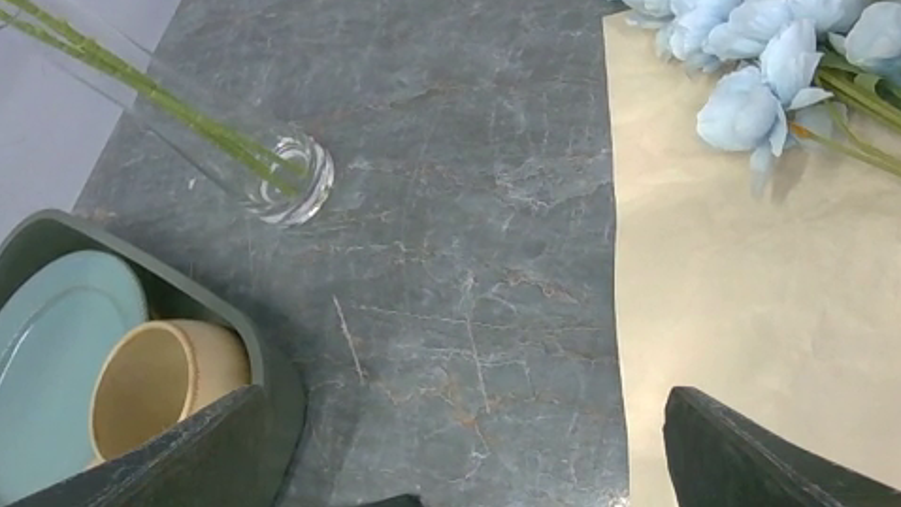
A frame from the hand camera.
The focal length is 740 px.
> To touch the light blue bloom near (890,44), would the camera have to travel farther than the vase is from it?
No
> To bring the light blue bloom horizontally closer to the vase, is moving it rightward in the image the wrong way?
Yes
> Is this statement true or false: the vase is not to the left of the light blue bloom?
False
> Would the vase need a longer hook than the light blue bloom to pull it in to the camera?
Yes
